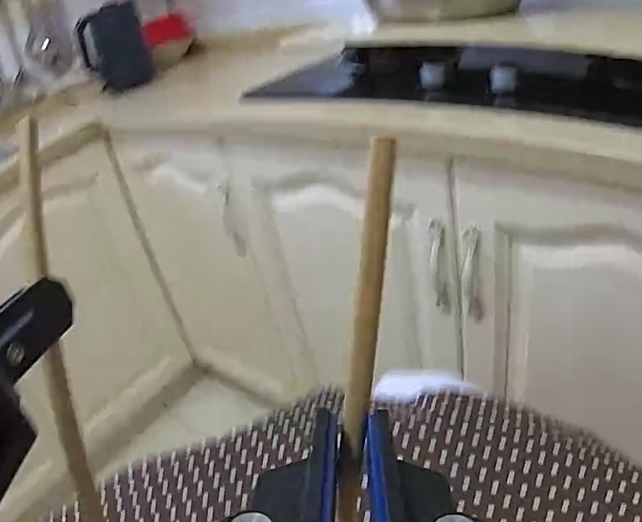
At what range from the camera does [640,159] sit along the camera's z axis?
0.423 m

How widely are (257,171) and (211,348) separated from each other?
664 mm

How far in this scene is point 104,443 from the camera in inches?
48.65

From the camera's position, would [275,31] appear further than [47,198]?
Yes

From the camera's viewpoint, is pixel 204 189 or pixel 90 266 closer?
pixel 204 189

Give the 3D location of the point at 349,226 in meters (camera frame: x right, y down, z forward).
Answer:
(0.041, -0.050, 0.753)

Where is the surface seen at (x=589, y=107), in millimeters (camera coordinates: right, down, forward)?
(309, -184, 538)

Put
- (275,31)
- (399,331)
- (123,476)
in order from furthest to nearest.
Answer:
(275,31)
(399,331)
(123,476)

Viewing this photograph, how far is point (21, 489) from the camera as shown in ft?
3.433

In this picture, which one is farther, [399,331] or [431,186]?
[399,331]

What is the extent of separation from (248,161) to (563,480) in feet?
2.194

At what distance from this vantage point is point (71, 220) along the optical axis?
1.063m

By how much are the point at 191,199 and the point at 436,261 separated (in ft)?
1.717

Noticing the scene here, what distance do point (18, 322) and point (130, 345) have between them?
1210mm

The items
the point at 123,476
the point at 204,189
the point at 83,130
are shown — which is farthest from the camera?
the point at 83,130

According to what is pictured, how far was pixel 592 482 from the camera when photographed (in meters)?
0.263

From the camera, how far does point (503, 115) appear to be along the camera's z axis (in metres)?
0.560

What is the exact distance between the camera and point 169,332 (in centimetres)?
135.0

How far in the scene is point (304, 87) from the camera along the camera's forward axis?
81.9 centimetres

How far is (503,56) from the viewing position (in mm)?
620

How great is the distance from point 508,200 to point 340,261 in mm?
317

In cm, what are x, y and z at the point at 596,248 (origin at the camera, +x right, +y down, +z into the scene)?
(29.5, -1.7, 51.1)

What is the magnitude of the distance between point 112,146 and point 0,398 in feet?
3.632
